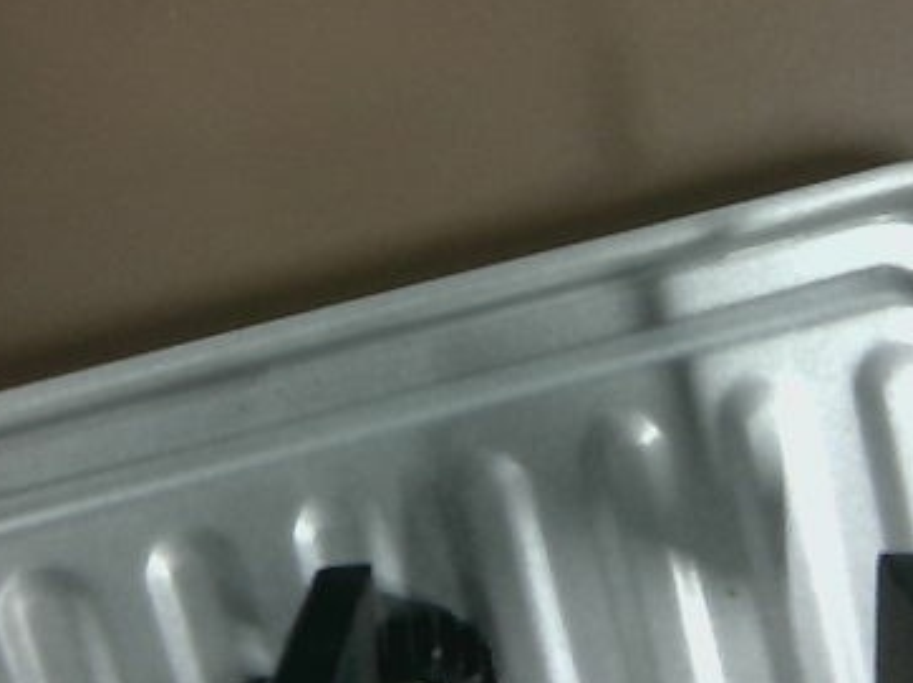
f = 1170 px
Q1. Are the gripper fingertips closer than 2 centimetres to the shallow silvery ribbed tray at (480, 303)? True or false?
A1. false

